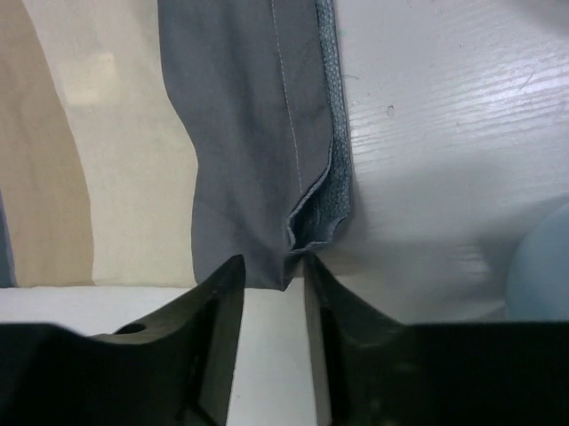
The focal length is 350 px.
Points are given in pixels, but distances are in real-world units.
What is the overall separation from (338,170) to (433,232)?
5.4 centimetres

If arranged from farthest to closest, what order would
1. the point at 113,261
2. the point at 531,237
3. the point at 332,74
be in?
the point at 113,261 > the point at 332,74 > the point at 531,237

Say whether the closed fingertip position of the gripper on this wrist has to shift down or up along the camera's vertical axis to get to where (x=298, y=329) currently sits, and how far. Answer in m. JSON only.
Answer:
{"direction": "down", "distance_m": 0.047}

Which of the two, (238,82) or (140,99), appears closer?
(238,82)

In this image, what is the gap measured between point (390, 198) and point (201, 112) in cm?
11.7

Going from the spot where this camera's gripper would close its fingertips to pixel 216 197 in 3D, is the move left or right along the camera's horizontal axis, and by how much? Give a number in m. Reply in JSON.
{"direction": "left", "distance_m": 0.036}

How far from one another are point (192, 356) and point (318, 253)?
0.397ft

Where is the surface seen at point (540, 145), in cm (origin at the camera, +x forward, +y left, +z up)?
(14.2, -10.4, 2.9)

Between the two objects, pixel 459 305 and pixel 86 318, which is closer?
pixel 459 305

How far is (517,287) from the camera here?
0.150 m

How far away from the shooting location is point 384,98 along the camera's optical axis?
16.4 centimetres

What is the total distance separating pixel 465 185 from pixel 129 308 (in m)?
0.241

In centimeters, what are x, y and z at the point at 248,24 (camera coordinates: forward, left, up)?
(18.4, 2.0, 10.1)

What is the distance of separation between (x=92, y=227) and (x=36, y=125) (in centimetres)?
9.1

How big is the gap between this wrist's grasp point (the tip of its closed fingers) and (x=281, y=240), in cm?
3.8

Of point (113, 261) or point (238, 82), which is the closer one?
point (238, 82)

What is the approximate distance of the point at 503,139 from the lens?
0.147m

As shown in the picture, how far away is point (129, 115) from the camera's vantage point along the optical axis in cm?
22.7

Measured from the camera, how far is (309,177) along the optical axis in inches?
7.05

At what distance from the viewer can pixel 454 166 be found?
156mm

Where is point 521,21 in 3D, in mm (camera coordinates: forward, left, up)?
(138, -93, 77)

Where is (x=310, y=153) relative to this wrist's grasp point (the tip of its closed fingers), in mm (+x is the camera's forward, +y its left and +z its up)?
(30, -18, 51)

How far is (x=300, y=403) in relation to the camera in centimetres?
21.3

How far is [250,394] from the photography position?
22.8cm

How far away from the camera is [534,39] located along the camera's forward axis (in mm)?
137

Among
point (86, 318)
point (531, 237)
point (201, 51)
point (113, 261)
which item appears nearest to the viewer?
point (531, 237)

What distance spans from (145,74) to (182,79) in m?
0.030
